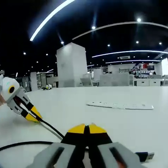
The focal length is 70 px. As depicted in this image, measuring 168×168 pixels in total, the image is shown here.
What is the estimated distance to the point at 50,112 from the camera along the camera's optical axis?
0.897 feet

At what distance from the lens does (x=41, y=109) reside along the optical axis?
0.30 m

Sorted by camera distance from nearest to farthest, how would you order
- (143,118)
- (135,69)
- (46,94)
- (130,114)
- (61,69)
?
(143,118) < (130,114) < (46,94) < (61,69) < (135,69)

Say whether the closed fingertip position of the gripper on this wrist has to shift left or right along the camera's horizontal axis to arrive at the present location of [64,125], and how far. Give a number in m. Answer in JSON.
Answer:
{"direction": "left", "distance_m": 0.070}

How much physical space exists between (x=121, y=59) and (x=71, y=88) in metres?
5.23

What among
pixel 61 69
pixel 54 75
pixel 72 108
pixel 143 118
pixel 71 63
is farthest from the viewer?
pixel 54 75

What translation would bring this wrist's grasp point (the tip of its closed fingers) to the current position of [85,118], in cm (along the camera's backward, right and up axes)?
(-9.3, -1.0, -4.3)

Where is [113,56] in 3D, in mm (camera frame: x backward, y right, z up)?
(-4885, 2192, 2075)

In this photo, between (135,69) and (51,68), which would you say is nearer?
(135,69)

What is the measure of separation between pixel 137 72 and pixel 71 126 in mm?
5874

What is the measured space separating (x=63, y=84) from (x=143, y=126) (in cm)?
320.7

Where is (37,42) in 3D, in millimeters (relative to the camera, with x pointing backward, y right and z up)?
(-2492, -2142, 1935)

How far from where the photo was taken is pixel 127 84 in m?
0.76

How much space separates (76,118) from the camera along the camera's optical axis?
0.715 feet

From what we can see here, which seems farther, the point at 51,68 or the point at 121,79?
the point at 51,68

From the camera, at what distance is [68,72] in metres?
2.94

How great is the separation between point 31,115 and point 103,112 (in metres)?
0.24

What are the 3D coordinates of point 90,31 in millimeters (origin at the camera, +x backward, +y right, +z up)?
(-2144, 227, 1904)

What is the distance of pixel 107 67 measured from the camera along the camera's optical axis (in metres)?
5.33

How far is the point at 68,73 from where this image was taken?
2964 millimetres

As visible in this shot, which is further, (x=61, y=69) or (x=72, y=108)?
(x=61, y=69)

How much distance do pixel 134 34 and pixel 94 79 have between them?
9.789 ft

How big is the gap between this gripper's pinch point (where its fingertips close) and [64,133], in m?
0.08

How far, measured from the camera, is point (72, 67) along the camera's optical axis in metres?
2.80

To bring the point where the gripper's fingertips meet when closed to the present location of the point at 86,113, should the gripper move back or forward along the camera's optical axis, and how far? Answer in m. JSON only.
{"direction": "forward", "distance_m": 0.123}

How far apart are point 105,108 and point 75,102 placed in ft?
0.59

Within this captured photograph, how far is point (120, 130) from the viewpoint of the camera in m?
0.13
